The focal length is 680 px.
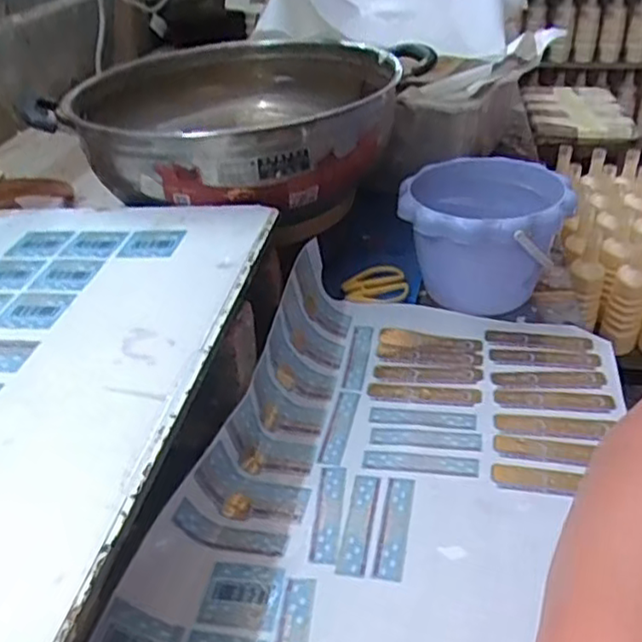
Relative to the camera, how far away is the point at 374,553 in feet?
1.424

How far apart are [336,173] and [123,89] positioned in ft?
0.957

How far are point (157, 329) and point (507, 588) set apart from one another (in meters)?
0.268

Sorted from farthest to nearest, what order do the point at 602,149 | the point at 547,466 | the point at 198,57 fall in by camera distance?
the point at 602,149 > the point at 198,57 > the point at 547,466

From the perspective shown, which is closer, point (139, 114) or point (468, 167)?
point (468, 167)

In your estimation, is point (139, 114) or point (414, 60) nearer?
point (414, 60)

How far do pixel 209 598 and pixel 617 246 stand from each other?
137.5 centimetres

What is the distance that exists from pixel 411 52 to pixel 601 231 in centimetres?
102.6

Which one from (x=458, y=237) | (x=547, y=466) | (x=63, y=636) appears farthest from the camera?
(x=458, y=237)

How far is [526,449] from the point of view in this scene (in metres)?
0.501

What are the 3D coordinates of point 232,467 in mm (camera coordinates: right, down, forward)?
(-64, 105, 487)

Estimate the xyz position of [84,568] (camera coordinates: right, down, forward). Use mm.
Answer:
(-103, 108, 295)

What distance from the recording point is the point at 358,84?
72.0 cm

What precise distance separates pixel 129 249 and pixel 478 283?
0.320 meters

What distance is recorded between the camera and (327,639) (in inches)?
15.29

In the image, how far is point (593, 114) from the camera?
242.8cm

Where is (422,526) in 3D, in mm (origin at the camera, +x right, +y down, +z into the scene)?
(67, 136, 448)

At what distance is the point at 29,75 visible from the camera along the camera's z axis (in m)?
1.220

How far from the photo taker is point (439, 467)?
1.614 ft

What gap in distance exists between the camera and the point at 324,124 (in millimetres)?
567

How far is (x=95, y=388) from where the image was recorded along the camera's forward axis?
392 millimetres

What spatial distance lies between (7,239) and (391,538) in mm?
395

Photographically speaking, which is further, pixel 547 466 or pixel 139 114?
pixel 139 114
